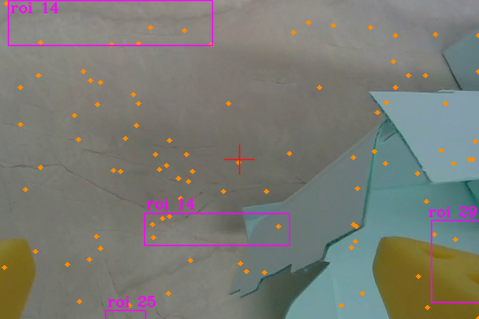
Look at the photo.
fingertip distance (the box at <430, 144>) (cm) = 8.0
